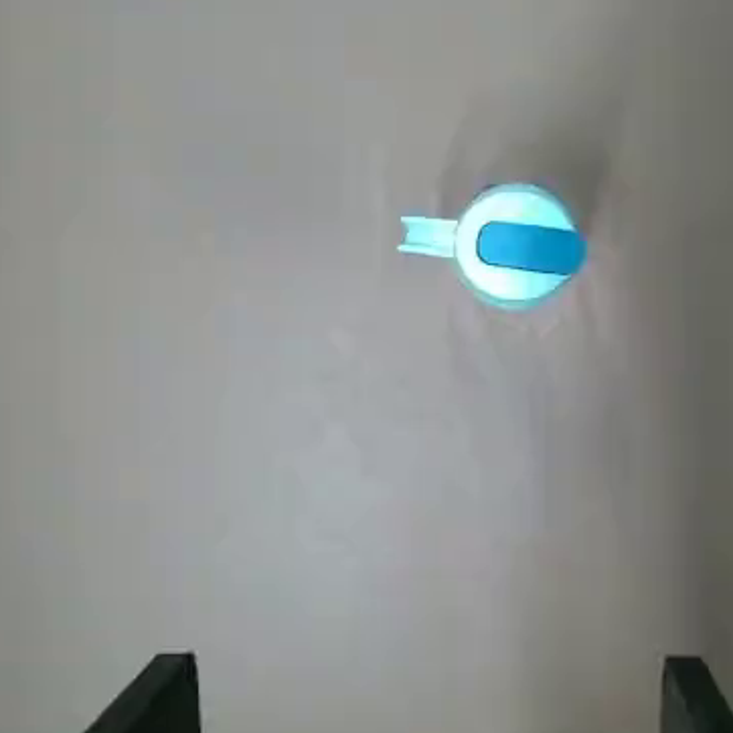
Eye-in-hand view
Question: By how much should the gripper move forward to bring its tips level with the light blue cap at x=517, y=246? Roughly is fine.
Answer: 10 in

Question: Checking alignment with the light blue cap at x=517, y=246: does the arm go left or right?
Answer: right

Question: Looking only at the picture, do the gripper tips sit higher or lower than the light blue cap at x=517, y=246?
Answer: lower

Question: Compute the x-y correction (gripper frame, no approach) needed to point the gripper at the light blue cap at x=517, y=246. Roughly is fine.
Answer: right by 1 in; up by 4 in

